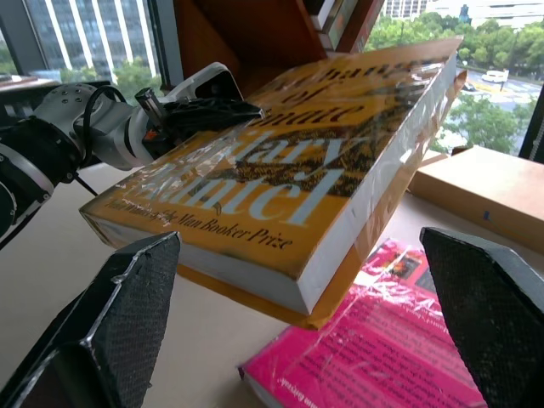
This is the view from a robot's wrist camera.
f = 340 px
### farther from camera: the book at [288, 187] or the point at [473, 325]? Answer in a sentence.
Out of the book at [288, 187] and the point at [473, 325], the one further from the camera is the book at [288, 187].

### Which one is farther, camera-wise: the point at [280, 352] or the point at [113, 218]? Answer in a sentence.
From the camera's viewpoint, the farther of the point at [280, 352] and the point at [113, 218] is the point at [280, 352].

### Ranking the point at [433, 133] and the point at [401, 283] by distance from the camera, which comes out farther? Answer in a sentence.
Given the point at [433, 133] and the point at [401, 283], the farther one from the lens is the point at [401, 283].

### Which one is closer up, the point at [25, 157] or the point at [425, 81]? Answer in a sentence.
Of the point at [425, 81] and the point at [25, 157], the one nearer the lens is the point at [425, 81].

### Estimate, in the real 3D scene, the distance from the point at [433, 133] to the book at [288, 187]. (in centimeters) Answer in a sentence.
As the crow flies, the point at [433, 133] to the book at [288, 187] is 10.7 centimetres.

### distance the point at [425, 81] and the point at [113, 218]
(in centimeters) Answer in a sentence.
The direct distance between the point at [425, 81] and the point at [113, 218] works out to 21.2 centimetres.

